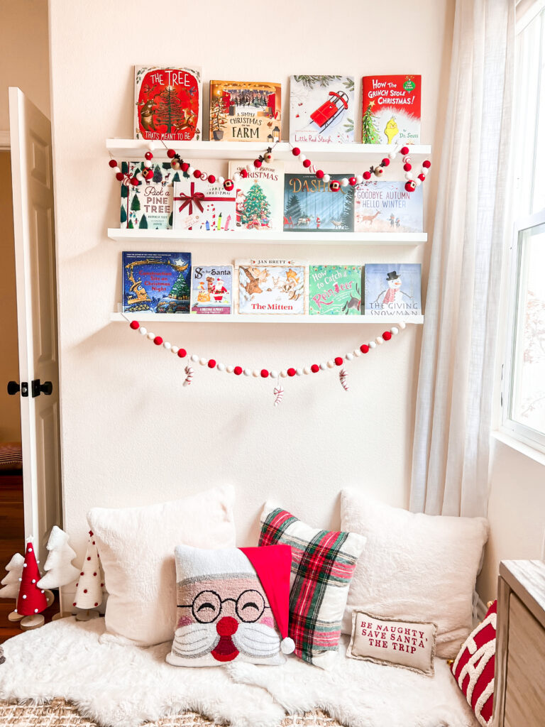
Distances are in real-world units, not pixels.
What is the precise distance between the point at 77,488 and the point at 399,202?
158 cm

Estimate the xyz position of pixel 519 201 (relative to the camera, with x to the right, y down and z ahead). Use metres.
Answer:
(0.80, -0.52, 1.72)

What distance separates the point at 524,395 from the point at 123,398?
4.55 ft

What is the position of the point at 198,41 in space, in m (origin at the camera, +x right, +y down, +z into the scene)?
(-0.26, -1.12, 1.85)

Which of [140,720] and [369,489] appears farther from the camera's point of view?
[369,489]

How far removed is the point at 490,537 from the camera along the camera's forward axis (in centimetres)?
183

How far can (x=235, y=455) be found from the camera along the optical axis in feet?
6.52

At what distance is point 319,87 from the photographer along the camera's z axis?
6.07 feet

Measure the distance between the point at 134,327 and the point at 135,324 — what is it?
0.6 inches

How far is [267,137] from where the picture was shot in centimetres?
186

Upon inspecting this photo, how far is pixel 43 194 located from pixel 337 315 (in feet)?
4.38

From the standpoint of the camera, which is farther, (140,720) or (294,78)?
(294,78)

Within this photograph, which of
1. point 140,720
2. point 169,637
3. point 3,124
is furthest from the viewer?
point 3,124

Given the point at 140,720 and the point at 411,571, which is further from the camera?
the point at 411,571

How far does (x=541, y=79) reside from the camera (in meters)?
1.64

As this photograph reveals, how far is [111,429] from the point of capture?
1968 mm

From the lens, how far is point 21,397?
193cm

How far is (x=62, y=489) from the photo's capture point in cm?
209

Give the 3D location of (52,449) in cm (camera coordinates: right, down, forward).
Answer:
(-95, 37, 229)

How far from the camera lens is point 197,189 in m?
1.87

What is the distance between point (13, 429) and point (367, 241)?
355 cm

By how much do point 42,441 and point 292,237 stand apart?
4.21ft

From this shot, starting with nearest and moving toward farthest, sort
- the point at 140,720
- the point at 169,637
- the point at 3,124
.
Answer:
the point at 140,720 < the point at 169,637 < the point at 3,124
